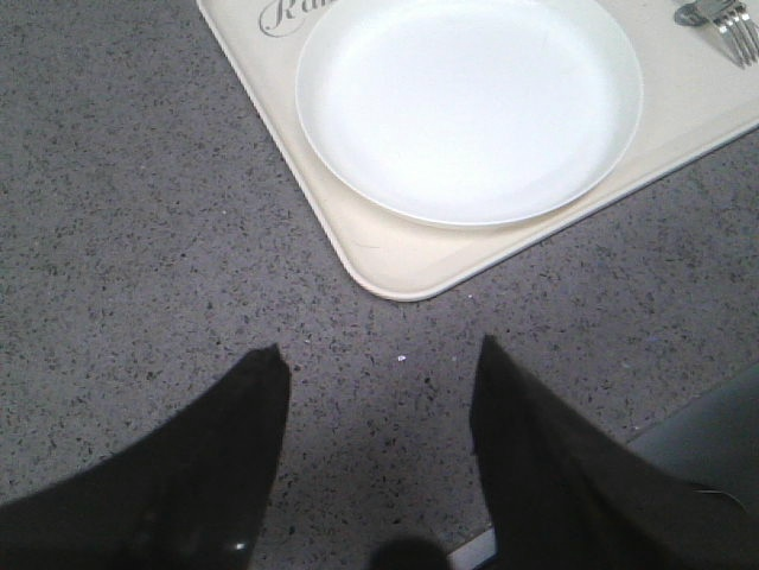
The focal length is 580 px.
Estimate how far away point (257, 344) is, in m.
0.276
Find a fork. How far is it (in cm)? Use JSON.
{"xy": [737, 38], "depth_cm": 33.5}
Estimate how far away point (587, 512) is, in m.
0.074
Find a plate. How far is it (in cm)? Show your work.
Location: (467, 113)
Edges: (298, 113), (639, 113)
Span in pixels = 639 - 298 = 341 px
Real span ~ 18.0 cm
Depth = focal length * real span / span in pixels = 580 * 18.0 / 341 = 30.6 cm
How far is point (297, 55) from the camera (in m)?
0.355
